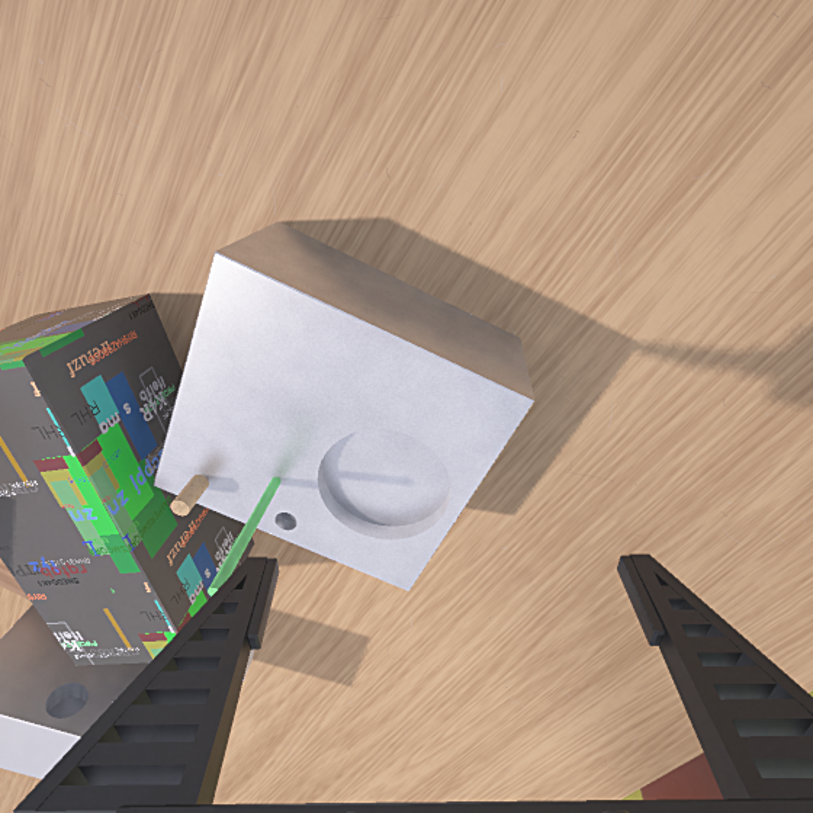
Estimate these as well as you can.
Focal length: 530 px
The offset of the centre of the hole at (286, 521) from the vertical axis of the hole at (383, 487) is 5 centimeters.
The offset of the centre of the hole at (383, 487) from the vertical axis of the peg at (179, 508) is 8 centimeters.
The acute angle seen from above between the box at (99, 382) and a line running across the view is 78 degrees.
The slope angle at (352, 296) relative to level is 90 degrees.
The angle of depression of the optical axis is 62 degrees.
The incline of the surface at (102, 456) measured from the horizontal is 90 degrees.
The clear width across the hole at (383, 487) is 5 centimeters.
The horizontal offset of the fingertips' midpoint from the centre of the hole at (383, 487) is 5 centimeters.
